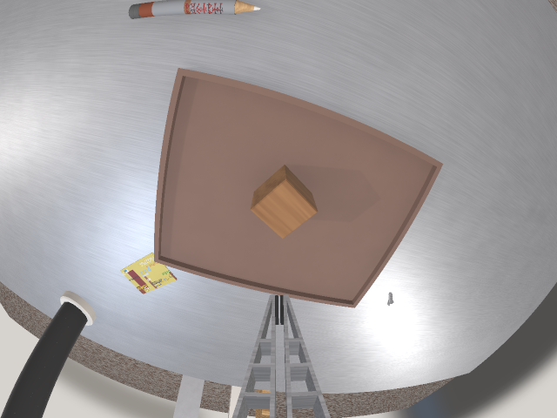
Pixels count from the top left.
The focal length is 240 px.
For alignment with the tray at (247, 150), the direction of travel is left.
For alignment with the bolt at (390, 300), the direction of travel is right.
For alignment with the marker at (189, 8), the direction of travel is left.
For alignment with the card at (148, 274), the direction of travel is left.
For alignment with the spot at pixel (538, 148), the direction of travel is right.
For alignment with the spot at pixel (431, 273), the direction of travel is right.
